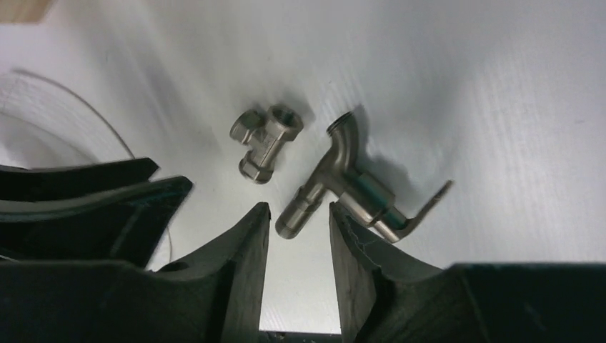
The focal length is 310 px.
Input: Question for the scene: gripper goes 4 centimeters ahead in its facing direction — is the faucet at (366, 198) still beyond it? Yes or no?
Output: no
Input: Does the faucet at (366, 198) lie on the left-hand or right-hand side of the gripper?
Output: right
